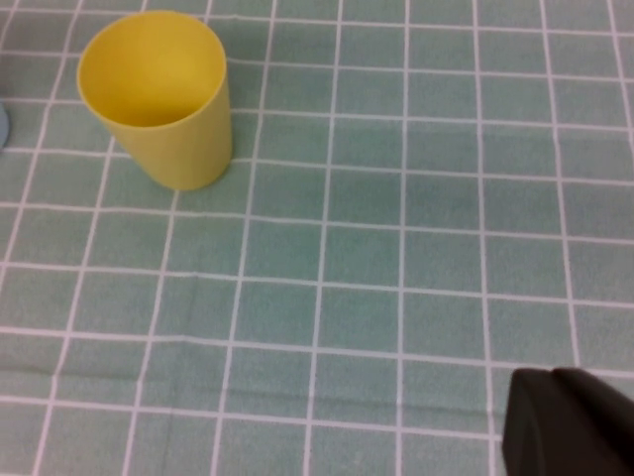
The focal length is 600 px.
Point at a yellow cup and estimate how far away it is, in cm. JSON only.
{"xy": [159, 94], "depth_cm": 38.1}
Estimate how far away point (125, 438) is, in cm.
33.1
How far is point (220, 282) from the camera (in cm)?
36.3
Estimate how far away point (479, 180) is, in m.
0.389
